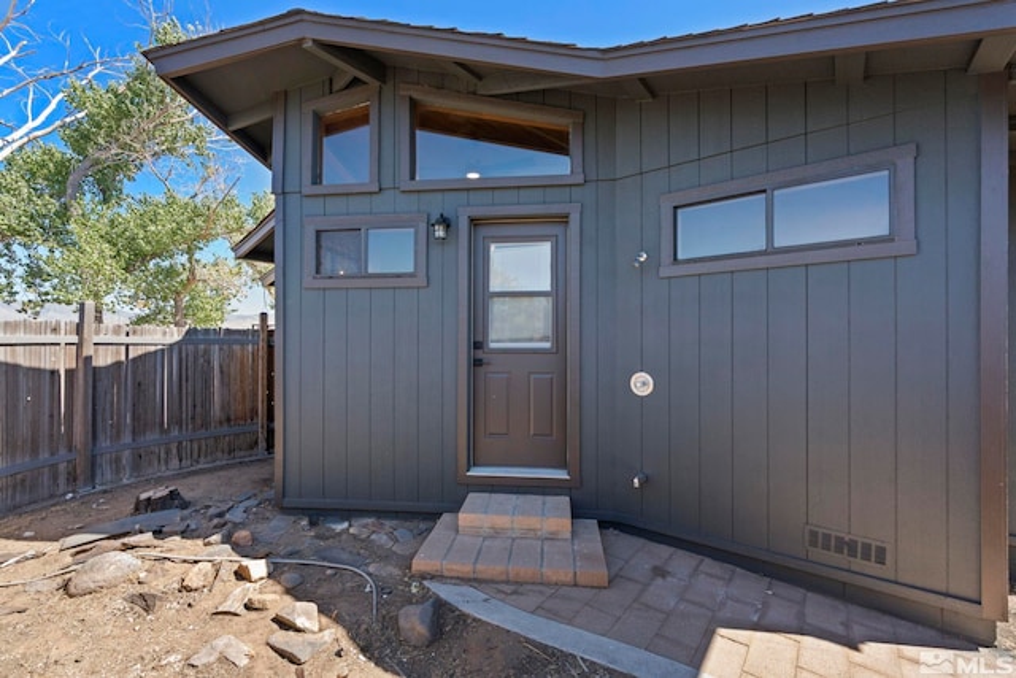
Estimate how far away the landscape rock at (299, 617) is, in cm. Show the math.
Edges: (273, 618), (320, 622)
Physical size ≈ 21.1 cm
Apparent size = √((320 − 273)² + (622 − 618)²) = 47 px
Focal length ≈ 440 px
Depth = focal length × physical size / apparent size = 440 × 21.1 / 47 = 197.5 cm
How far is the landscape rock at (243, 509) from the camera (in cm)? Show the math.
Edges: (252, 497), (231, 522)
Physical size ≈ 24.4 cm
Apparent size = √((252 − 231)² + (522 − 497)²) = 33 px
Depth = focal length × physical size / apparent size = 440 × 24.4 / 33 = 325.3 cm
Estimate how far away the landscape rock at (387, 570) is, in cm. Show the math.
Edges: (367, 565), (401, 576)
Physical size ≈ 19.7 cm
Apparent size = √((401 − 367)² + (576 − 565)²) = 36 px
Depth = focal length × physical size / apparent size = 440 × 19.7 / 36 = 240.8 cm
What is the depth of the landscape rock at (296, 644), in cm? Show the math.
Edges: (266, 641), (334, 639)
Physical size ≈ 27.8 cm
Apparent size = √((334 − 266)² + (641 − 639)²) = 68 px
Depth = focal length × physical size / apparent size = 440 × 27.8 / 68 = 179.9 cm
